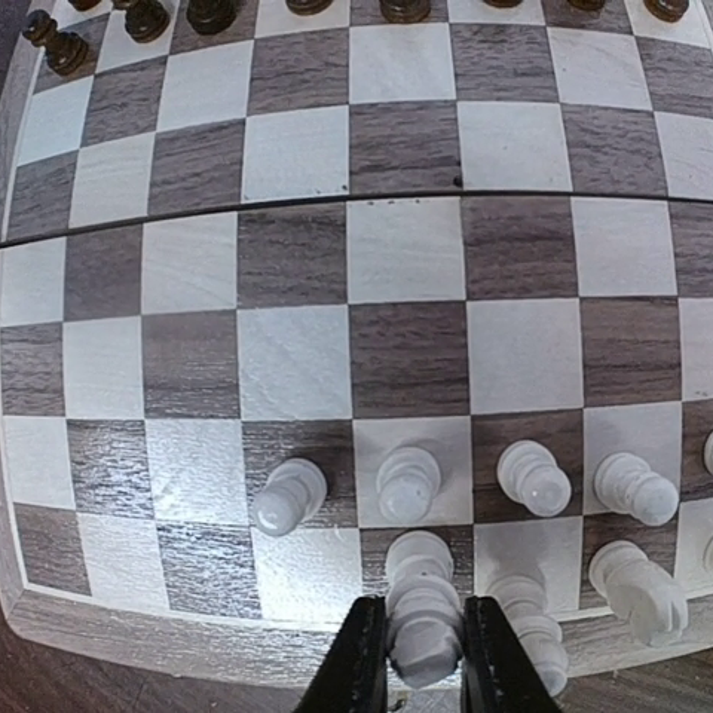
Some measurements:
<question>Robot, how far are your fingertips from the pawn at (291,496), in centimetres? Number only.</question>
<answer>4.0</answer>
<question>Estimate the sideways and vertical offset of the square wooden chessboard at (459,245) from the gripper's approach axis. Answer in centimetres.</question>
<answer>1.0 to the right, 6.0 up</answer>
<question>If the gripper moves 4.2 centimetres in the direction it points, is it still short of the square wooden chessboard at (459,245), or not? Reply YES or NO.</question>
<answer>YES.</answer>
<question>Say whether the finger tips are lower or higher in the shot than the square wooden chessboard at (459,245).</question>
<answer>Lower.</answer>
